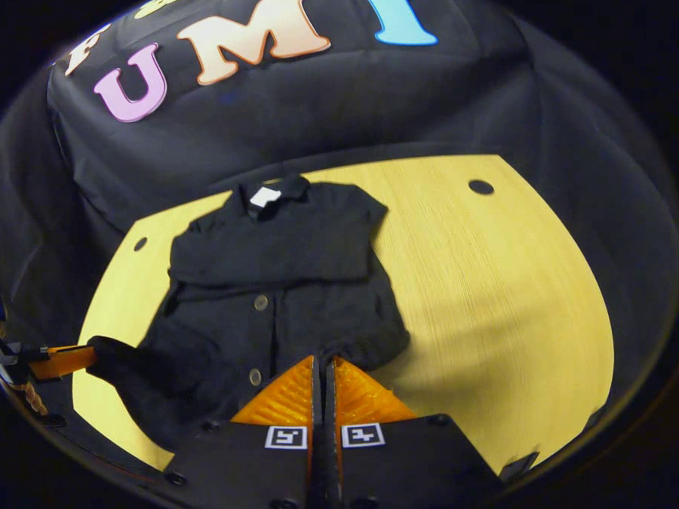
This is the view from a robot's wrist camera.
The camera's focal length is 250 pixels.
In this picture, how far from the camera is the garment seen at <282, 296>, in m? No need to be exact. Answer in a sentence.

The garment seen at <282, 296> sits about 0.31 m away.

Camera-to-point <114, 336> range, in m? No need to be exact. Answer in a sentence.

It's about 0.31 m away.

Find the difference in distance from the camera, point <385, 216> versus point <232, 342>. Use m. No need to be exact. Answer in a sentence.

Point <385, 216> is farther by 0.13 m.

How far from the camera would you say point <482, 148> is, in m? No need to be exact. Tell me briefly.

0.67 m from the camera.

